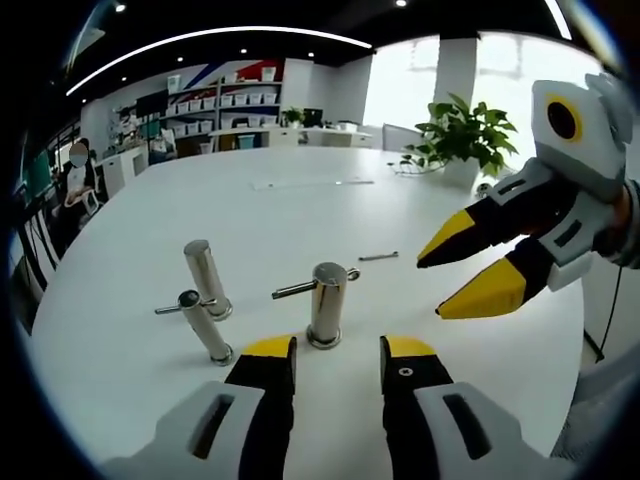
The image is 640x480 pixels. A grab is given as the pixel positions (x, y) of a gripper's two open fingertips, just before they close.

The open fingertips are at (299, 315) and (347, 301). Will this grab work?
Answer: No

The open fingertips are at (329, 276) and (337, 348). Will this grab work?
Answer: Yes

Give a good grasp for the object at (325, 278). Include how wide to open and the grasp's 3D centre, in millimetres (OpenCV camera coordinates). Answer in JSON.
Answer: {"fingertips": [[309, 292], [341, 325]], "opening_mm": 34, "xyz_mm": [-6, 41, 132]}

